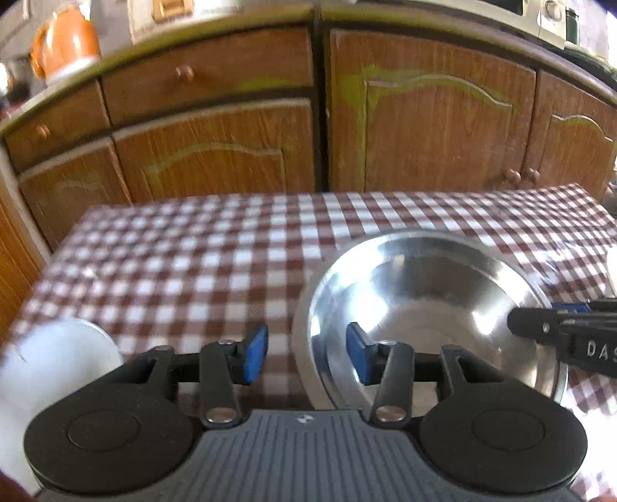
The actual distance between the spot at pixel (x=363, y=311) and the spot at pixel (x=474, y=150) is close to 0.406 m.
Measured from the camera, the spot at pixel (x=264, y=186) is 0.485 m away.
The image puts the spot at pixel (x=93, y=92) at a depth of 0.336 m.
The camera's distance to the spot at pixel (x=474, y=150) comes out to 0.406 m.
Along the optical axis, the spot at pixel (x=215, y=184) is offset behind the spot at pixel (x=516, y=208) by 0.168 m.
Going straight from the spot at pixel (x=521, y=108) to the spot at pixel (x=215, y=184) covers 0.572 m.
